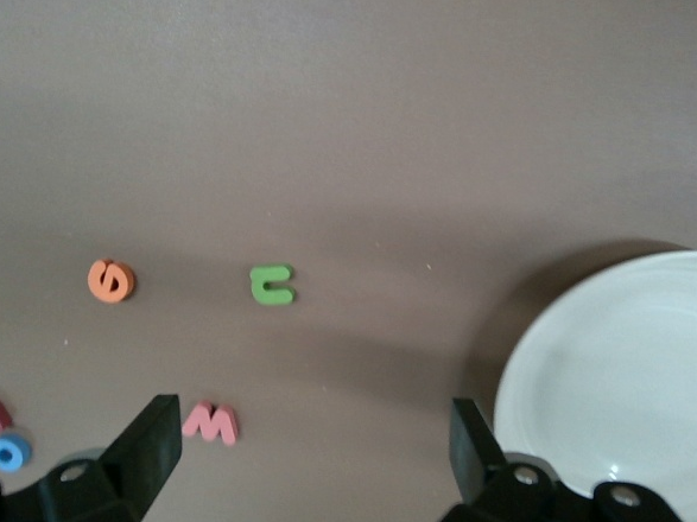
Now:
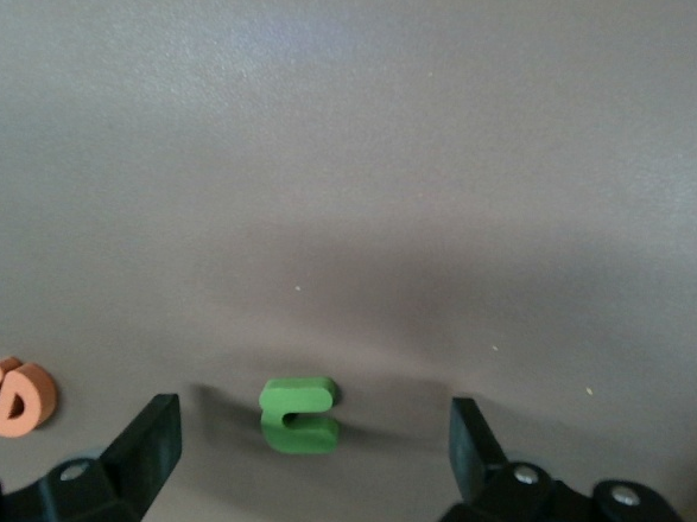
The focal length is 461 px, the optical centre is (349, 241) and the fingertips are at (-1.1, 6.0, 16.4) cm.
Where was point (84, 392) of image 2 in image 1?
[150, 277]
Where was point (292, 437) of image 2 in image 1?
[268, 294]
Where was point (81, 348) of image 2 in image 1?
[147, 252]
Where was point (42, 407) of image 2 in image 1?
[128, 286]
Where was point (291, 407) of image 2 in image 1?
[267, 278]
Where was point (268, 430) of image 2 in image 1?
[255, 291]
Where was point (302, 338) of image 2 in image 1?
[272, 242]
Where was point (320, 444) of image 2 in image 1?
[283, 298]
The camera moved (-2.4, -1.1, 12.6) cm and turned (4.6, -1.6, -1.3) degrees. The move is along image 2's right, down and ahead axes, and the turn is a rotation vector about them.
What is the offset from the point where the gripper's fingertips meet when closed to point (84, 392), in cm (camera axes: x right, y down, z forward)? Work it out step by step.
Match in image 1: (150, 277)
Lens distortion: small
Without the rotation = (150, 277) rotated by (-4.6, 1.6, 1.3) degrees = (162, 310)
Shift in y = 310 - 392 = -82 px
Pixels from centre = 310 - 241 = 69 px
Depth = (focal length · move down - pixels from centre · move ahead) / shift = (461 · (-1.1) - 69 · 12.6) / (-82) = (-507.1 - 869.4) / (-82) = -1376.5 / (-82) = 16.8 cm
Right of the camera ≈ -9.8 cm
Down from the camera ≈ 5.6 cm
Offset = (right, down, depth) - fingertips = (-9.8, 5.6, 16.8) - (-1.1, 6.0, 16.4) = (-8.7, -0.4, 0.4) cm
Would the fingertips close on that exact spot? no
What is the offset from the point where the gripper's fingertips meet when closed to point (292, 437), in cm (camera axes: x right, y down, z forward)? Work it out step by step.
Match in image 1: (268, 294)
Lens distortion: small
Without the rotation = (268, 294) rotated by (-4.6, 1.6, 1.3) degrees = (279, 330)
Shift in y = 330 - 437 = -107 px
Pixels from centre = 330 - 241 = 89 px
Depth = (focal length · move down - pixels from centre · move ahead) / shift = (461 · (-1.1) - 89 · 12.6) / (-107) = (-507.1 - 1121.4) / (-107) = -1628.5 / (-107) = 15.2 cm
Right of the camera = (x - centre x) · depth / focal length = (292 - 349) · 15.2 / 461 = -1.9 cm
Down from the camera = (y - centre y) · depth / focal length = (437 - 241) · 15.2 / 461 = 6.5 cm
Offset = (right, down, depth) - fingertips = (-1.9, 6.5, 15.2) - (-1.1, 6.0, 16.4) = (-0.8, 0.5, -1.2) cm
Would the fingertips close on that exact spot? yes
